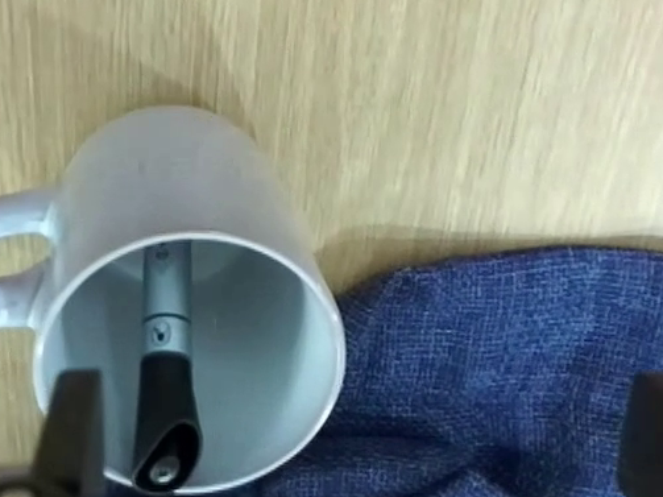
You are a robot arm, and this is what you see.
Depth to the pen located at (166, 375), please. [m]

It's about 0.281 metres away.

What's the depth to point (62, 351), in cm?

28.2 centimetres from the camera.

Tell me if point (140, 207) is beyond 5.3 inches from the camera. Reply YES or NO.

YES

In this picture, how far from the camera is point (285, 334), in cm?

It's roughly 31.5 centimetres from the lens.

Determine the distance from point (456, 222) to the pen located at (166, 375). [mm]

Roughly 171 millimetres in a straight line.

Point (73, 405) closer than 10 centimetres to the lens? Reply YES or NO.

NO

